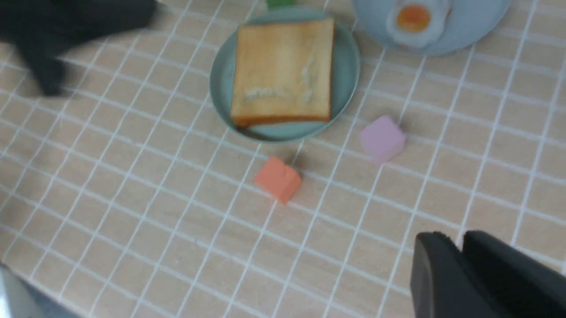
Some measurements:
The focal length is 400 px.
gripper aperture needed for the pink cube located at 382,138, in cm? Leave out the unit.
4.6
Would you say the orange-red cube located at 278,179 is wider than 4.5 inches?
No
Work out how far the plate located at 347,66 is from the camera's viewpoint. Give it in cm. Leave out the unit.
50.3
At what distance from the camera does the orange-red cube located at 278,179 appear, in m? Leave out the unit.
0.438
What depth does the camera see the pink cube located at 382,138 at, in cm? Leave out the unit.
43.1
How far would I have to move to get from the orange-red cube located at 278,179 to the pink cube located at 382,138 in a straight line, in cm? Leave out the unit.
12.0
